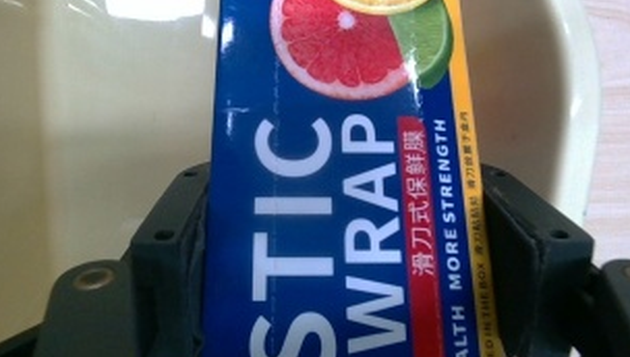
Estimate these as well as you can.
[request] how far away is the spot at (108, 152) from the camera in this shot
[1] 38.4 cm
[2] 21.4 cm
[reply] 2
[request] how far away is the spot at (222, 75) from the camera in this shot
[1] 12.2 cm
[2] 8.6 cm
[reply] 2
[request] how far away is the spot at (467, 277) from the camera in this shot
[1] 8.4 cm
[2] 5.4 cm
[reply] 1
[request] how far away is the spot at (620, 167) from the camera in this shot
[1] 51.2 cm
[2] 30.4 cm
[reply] 2
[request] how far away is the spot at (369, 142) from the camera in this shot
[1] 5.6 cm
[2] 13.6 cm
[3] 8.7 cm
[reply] 3
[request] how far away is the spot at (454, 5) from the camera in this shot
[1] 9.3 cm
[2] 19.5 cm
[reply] 1
